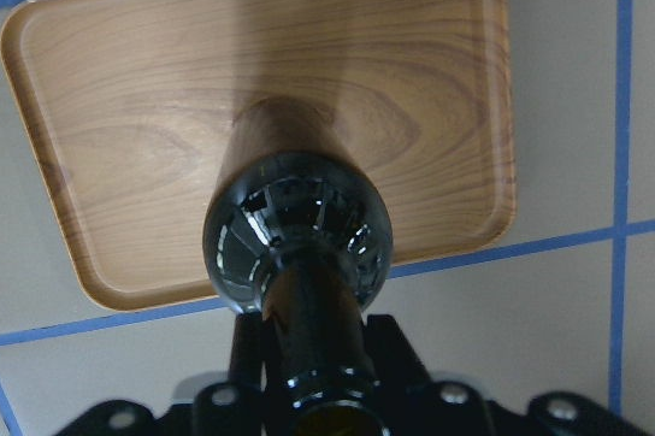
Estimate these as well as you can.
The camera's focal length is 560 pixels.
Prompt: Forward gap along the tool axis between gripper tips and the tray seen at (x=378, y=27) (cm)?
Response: Looks like 20.3 centimeters.

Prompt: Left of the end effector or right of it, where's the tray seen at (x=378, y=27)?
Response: Hmm, right.

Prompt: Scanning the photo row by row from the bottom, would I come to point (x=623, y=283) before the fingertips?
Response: No.

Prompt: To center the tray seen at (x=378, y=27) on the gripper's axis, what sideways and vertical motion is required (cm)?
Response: Move the gripper 5.4 centimeters to the right and 11.3 centimeters up.

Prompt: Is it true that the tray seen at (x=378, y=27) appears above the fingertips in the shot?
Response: Yes.

